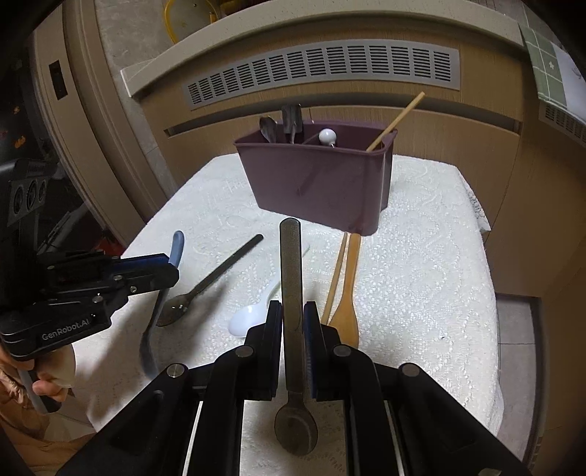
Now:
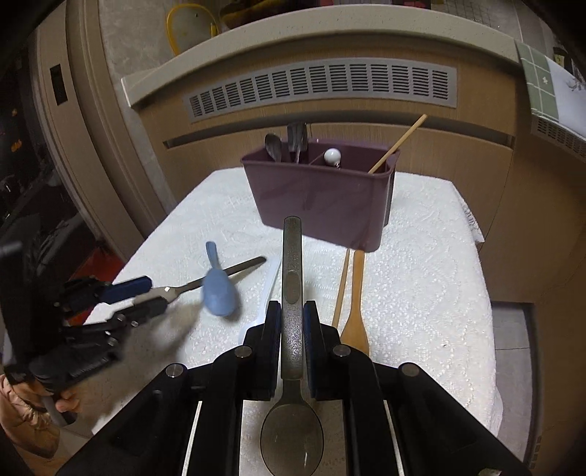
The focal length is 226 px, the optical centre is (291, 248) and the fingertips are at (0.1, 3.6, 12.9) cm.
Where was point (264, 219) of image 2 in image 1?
[259, 202]
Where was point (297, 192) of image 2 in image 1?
[292, 174]
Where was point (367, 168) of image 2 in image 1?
[363, 147]
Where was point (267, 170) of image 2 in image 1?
[261, 151]
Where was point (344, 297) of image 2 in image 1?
[338, 283]
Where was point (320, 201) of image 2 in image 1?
[315, 183]
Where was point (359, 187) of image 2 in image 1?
[354, 166]
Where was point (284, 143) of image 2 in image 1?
[279, 125]
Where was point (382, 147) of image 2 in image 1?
[379, 126]
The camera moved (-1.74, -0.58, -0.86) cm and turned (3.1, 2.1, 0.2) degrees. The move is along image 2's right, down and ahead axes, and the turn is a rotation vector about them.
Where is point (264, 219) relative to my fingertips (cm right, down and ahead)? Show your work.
Same point in image 1: (259, 202)
Lens distortion: small
Corrected for the turn = (259, 202) rotated by (-3.1, -2.1, -0.2) degrees = (251, 215)
Disparity in x = 251 - 264 = -13 px
Pixels from centre = 251 - 291 = -40 px
Depth = (focal length * move right - pixels from centre * move ahead) / disparity = (226 * (-1.74) - (-40) * (-0.86)) / (-13) = (-393.24 - 34.4) / (-13) = -427.64 / (-13) = 32.9 cm
Right of the camera = (x - centre x) * depth / focal length = (264 - 291) * 32.9 / 226 = -3.9 cm
Down from the camera = (y - centre y) * depth / focal length = (219 - 248) * 32.9 / 226 = -4.2 cm
Offset = (right, down, depth) - fingertips = (-3.9, -4.2, 32.9) - (0.1, 3.6, 12.9) = (-4.0, -7.8, 20.0) cm
Is that point where the fingertips would close? no
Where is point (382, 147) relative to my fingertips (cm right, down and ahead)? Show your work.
Same point in image 1: (379, 126)
Lens distortion: too large to triangulate
Estimated depth: about 23.9 cm
Right of the camera: about 11.0 cm
Down from the camera: about -12.3 cm
Offset = (right, down, depth) - fingertips = (11.0, -12.3, 23.9) - (0.1, 3.6, 12.9) = (10.9, -15.9, 11.0) cm
Is that point where the fingertips would close? no
